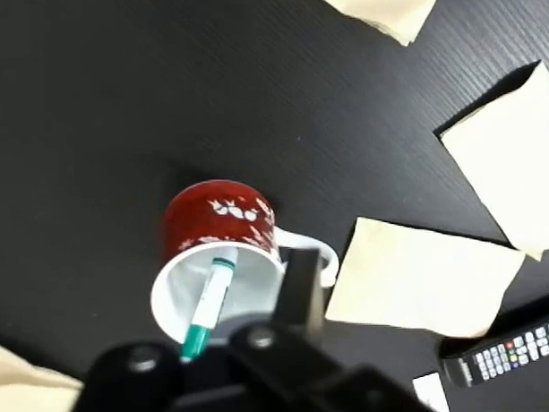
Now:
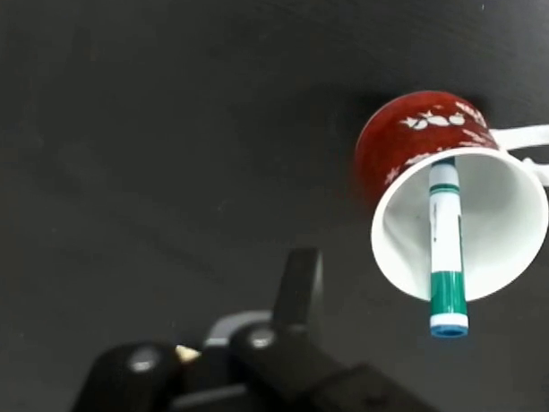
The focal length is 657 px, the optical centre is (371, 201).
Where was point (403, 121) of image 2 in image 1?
[210, 202]
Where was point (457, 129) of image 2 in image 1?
[247, 224]
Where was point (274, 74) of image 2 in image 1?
[122, 130]
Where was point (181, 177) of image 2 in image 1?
[11, 181]
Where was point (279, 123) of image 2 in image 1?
[113, 167]
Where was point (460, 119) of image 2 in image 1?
[253, 215]
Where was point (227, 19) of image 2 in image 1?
[99, 78]
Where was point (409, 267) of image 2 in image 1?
[177, 313]
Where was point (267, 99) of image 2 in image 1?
[109, 146]
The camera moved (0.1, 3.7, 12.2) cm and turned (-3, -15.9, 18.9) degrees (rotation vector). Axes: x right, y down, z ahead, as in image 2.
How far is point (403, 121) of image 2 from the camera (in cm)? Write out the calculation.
Match in image 1: (210, 202)
Lens distortion: small
Without the rotation = (210, 202) rotated by (3, 15.9, -18.9) degrees = (395, 190)
Shift in y = 190 − 121 = 69 px
Pixels from centre = 190 − 201 = -11 px
Depth = (focal length × move down − pixels from centre × move ahead) ÷ shift = (657 × 3.7 − (-11) × 12.2) ÷ 69 = (2430.9 − (-134.2)) ÷ 69 = 2565.1 ÷ 69 = 37.2 cm
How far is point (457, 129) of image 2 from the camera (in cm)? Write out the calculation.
Match in image 1: (247, 224)
Lens distortion: small
Without the rotation = (247, 224) rotated by (3, 15.9, -18.9) degrees = (436, 199)
Shift in y = 199 − 129 = 70 px
Pixels from centre = 199 − 201 = -2 px
Depth = (focal length × move down − pixels from centre × move ahead) ÷ shift = (657 × 3.7 − (-2) × 12.2) ÷ 70 = (2430.9 − (-24.4)) ÷ 70 = 2455.3 ÷ 70 = 35.1 cm
